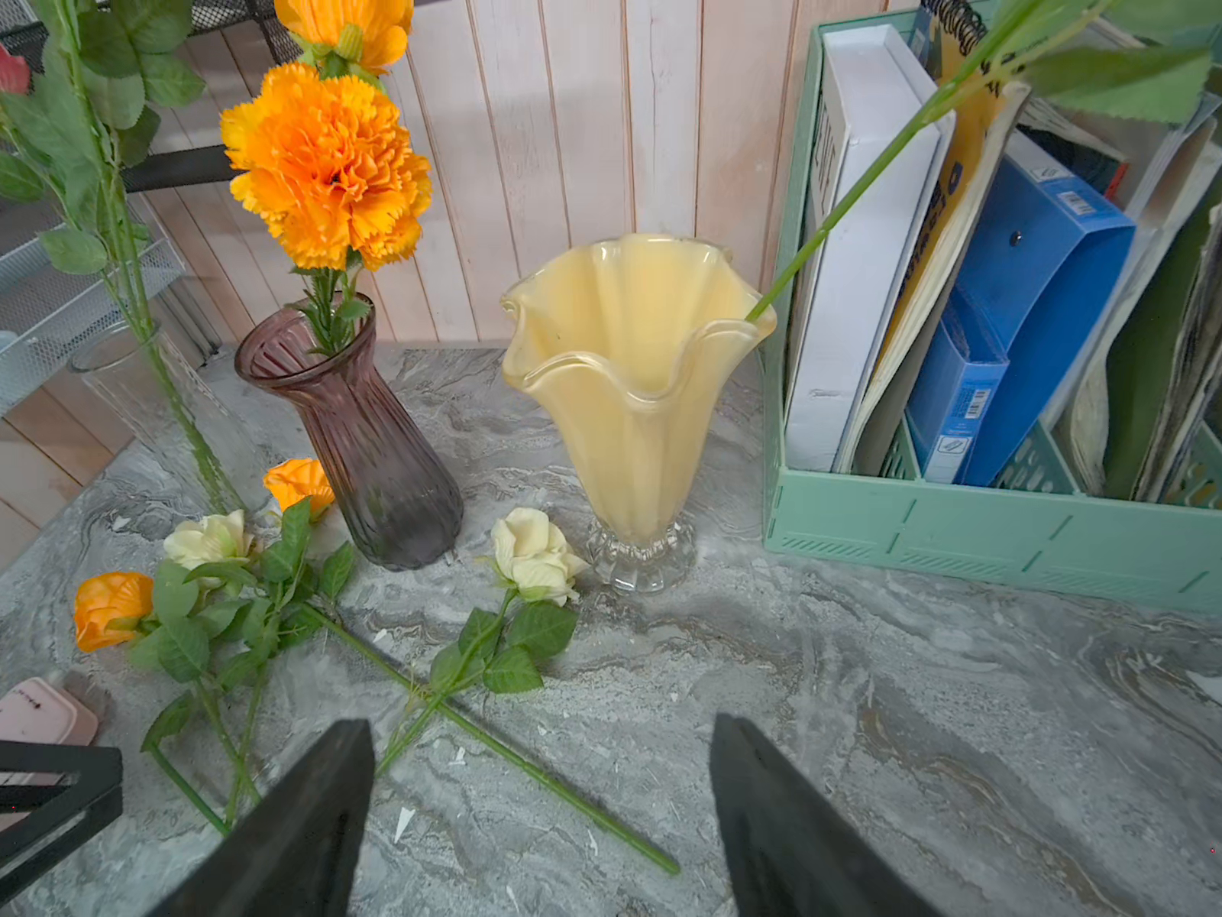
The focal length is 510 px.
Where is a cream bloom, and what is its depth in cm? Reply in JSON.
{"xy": [536, 562], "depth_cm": 39.6}
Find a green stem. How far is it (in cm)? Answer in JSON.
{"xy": [475, 730], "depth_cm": 36.5}
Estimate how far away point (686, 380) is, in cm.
25.9
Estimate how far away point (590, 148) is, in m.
0.535
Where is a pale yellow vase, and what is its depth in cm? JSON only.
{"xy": [632, 335], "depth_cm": 34.0}
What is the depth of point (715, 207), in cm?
53.9
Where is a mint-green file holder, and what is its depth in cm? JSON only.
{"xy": [974, 529], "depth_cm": 34.0}
